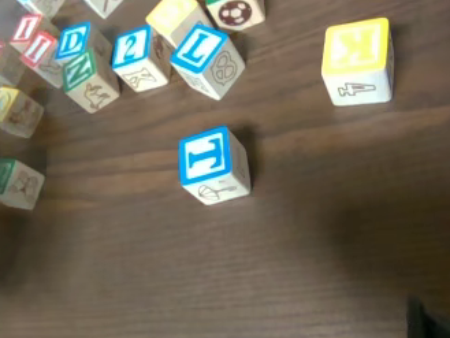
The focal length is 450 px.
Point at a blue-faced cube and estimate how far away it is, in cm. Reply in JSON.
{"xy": [215, 175], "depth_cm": 23.4}
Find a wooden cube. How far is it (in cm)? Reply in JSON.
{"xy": [359, 45], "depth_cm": 21.8}
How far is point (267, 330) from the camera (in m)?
0.22
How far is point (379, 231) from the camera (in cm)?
21.2
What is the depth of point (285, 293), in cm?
22.4
